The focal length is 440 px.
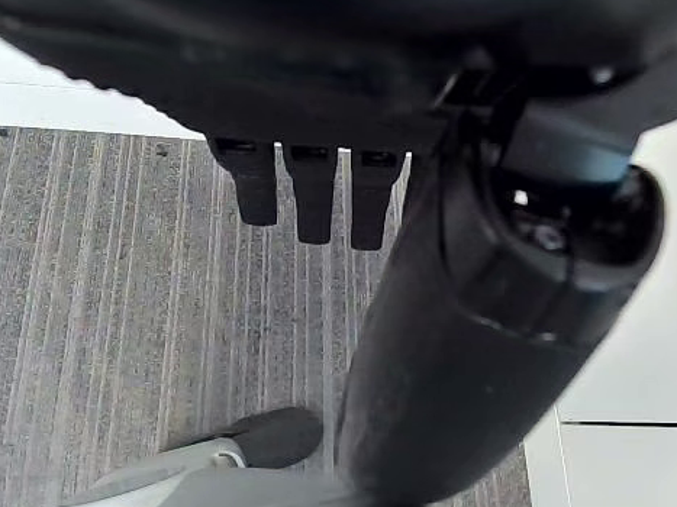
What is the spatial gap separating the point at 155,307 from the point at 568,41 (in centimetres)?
63.9

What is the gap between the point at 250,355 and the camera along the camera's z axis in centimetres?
61.0

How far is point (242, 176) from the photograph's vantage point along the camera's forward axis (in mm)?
134

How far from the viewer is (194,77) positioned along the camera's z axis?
0.059 metres

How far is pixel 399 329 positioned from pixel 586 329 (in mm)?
24

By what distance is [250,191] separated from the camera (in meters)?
0.145

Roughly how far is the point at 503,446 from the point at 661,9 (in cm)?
5.9

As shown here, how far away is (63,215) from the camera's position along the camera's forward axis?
2.119 feet

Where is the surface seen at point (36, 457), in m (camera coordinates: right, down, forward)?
(-0.349, 0.237, 0.555)

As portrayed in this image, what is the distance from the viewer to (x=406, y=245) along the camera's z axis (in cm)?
5.8

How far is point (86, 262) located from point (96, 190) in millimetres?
106

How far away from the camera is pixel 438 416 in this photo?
62 millimetres

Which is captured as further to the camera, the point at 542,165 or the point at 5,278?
the point at 5,278

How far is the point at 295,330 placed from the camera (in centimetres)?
62.5

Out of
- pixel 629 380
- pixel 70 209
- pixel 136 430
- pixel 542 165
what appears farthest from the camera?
pixel 70 209

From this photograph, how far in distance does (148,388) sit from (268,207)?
0.517 meters

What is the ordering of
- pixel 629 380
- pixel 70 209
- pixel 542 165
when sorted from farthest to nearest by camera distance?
pixel 70 209 → pixel 629 380 → pixel 542 165

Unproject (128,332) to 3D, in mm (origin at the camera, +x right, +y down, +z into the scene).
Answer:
(-271, 102, 607)

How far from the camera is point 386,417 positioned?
6.7 cm

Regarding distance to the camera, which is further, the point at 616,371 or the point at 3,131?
the point at 3,131

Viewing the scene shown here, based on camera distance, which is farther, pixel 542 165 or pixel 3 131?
pixel 3 131

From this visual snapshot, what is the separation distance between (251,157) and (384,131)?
56 mm

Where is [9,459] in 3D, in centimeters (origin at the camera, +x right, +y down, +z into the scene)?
(-37.8, 23.9, 55.2)
